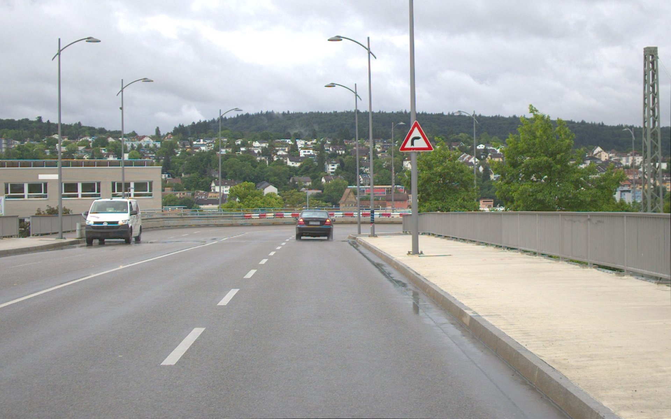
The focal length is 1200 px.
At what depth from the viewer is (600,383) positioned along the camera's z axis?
28.1 feet

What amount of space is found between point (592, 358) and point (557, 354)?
0.37m

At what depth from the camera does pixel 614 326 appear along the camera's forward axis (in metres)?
12.0

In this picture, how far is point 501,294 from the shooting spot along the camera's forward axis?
16.2 m

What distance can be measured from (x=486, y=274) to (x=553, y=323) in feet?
25.4

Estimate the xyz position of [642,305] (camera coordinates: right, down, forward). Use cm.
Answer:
(361, 117, 1398)

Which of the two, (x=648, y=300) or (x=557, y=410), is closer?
(x=557, y=410)

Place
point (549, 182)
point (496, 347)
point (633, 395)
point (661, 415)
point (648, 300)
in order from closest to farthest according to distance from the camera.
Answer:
point (661, 415) < point (633, 395) < point (496, 347) < point (648, 300) < point (549, 182)

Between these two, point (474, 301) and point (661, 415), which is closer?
point (661, 415)

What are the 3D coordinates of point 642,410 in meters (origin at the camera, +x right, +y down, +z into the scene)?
(1.93, 1.27, 7.50)

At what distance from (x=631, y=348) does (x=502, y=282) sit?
8.06 meters

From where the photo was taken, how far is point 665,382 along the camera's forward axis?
8.46 m

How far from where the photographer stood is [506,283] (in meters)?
18.3

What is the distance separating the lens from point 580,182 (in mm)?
52297

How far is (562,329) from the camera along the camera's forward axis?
11969mm

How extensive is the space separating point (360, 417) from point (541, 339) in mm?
3574

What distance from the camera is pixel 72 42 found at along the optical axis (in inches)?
2030

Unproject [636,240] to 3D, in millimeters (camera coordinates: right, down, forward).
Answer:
(4650, 532, 18346)

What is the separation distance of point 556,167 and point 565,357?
43.7 m

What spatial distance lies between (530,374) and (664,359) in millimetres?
1080

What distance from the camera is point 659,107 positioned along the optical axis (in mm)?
45670

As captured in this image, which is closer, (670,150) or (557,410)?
(557,410)

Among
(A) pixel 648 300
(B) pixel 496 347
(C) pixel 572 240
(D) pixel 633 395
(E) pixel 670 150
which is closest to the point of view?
(D) pixel 633 395
